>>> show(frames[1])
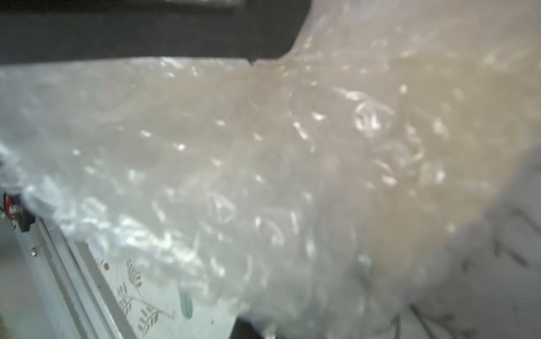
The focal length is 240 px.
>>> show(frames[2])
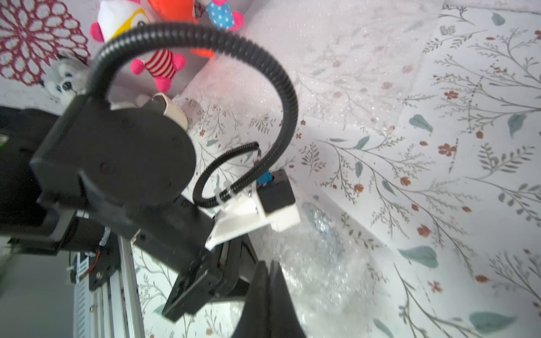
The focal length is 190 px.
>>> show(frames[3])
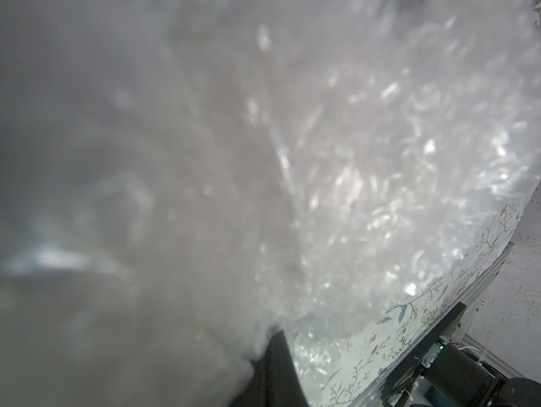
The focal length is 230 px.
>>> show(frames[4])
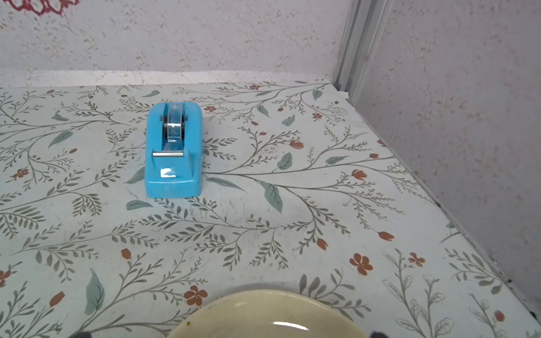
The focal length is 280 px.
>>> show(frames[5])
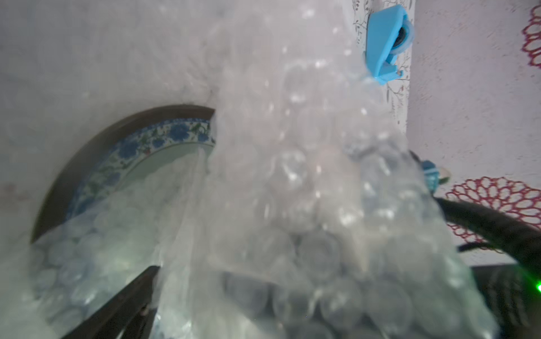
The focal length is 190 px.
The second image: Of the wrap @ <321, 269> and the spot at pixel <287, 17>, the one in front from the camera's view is the wrap @ <321, 269>.
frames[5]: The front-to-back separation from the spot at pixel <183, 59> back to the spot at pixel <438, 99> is thirty-six centimetres.
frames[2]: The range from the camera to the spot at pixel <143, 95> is fifty-five centimetres.
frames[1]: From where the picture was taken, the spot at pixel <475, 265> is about seven centimetres away.
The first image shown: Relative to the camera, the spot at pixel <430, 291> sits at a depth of seven centimetres.
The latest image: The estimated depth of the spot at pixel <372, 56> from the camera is twenty-nine centimetres.
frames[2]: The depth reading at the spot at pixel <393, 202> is twenty-three centimetres.
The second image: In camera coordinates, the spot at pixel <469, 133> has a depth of twenty-three centimetres.
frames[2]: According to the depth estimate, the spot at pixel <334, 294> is twenty-one centimetres from the camera.
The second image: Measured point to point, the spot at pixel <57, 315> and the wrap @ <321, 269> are fifty-four centimetres apart.
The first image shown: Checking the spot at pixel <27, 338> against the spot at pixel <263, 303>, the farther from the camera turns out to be the spot at pixel <27, 338>.
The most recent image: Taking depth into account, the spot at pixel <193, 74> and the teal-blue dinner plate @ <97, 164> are eight centimetres apart.
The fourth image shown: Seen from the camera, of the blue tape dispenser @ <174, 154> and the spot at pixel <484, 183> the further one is the spot at pixel <484, 183>.
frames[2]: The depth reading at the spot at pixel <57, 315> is thirty-eight centimetres.
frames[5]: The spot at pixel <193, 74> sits thirteen centimetres from the camera.
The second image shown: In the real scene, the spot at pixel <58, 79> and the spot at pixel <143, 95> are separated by seventeen centimetres, point to point.
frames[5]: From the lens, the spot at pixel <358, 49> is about twenty-six centimetres away.
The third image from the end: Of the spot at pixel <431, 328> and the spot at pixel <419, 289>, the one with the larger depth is the spot at pixel <431, 328>.
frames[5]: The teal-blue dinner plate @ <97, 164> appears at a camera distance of ten centimetres.
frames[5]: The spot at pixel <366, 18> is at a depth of twenty-seven centimetres.
